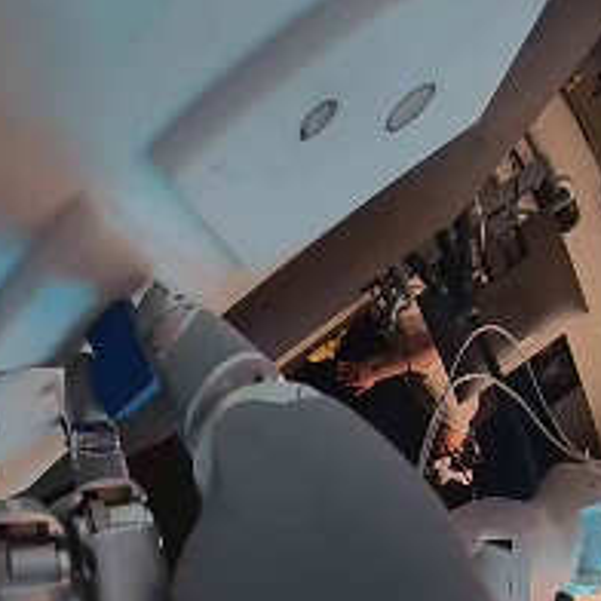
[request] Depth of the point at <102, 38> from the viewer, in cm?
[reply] around 6.2 cm
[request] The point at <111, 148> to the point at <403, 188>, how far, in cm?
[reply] around 24.4 cm
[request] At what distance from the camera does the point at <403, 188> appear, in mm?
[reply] around 297 mm
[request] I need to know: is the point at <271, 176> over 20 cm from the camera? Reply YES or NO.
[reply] NO
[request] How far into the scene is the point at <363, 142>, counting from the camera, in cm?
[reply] around 15.5 cm
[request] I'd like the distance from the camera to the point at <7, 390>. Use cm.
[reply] around 12.6 cm
